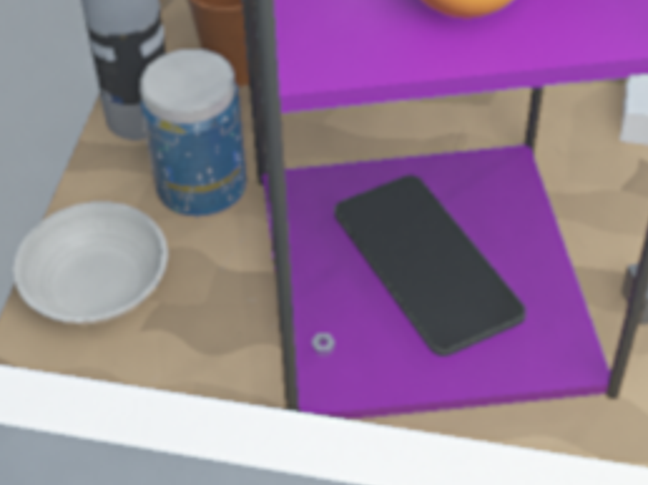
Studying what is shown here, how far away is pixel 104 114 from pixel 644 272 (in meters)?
0.477

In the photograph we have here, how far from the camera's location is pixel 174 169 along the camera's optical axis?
89.7 cm

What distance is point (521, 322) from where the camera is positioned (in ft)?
2.802

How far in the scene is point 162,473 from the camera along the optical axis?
15.32 inches

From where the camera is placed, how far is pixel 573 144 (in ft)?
3.236

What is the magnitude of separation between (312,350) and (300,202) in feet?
0.456

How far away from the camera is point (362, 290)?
87.8cm

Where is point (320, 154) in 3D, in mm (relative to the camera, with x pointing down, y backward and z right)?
(-72, -984, -3)

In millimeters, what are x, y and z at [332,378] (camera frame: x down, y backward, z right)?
(91, -830, 5)

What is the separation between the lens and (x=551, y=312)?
86.3cm

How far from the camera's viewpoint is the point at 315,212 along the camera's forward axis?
928 mm

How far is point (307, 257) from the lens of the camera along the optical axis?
0.899 meters

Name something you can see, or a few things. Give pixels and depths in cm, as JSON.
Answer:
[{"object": "phone", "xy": [430, 265], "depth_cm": 88.2}]
